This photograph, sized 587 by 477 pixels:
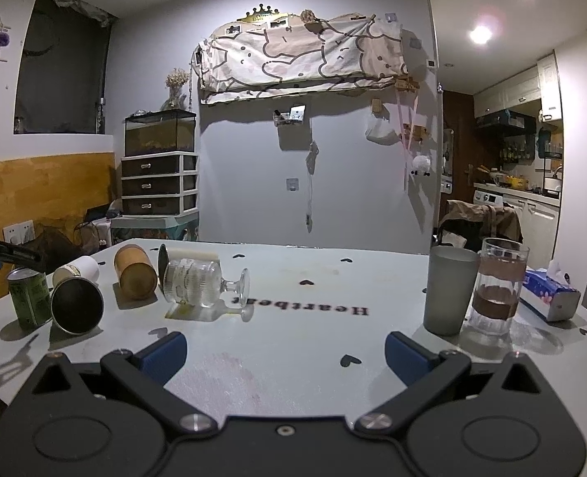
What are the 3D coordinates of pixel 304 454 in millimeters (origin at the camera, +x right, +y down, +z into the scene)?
(2, 39, 45)

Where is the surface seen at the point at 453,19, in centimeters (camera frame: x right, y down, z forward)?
(99.3, -137.9, 134.1)

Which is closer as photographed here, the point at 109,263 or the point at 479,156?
the point at 109,263

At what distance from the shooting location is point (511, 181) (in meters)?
2.351

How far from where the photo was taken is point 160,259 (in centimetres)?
52.3

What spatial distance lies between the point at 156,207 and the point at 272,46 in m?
0.903

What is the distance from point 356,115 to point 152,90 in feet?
3.450

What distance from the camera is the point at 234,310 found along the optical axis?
1.478ft

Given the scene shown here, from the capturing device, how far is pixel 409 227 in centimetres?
132.4

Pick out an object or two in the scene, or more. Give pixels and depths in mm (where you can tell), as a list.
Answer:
- tissue pack (549, 296): 363 mm
- ribbed stemmed glass (203, 283)
- brown-banded cup (75, 308): 365 mm
- frosted grey tumbler (449, 289): 357 mm
- brown band (495, 306)

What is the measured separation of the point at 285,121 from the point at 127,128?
2.470ft

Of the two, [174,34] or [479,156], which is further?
[479,156]

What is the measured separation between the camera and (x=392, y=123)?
123.0 cm

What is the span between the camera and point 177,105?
4.272 ft

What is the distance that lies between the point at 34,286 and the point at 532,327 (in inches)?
30.39

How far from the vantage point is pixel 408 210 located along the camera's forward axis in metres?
1.309

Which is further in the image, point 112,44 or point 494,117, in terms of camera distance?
point 494,117

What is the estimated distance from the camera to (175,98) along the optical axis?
4.188 ft
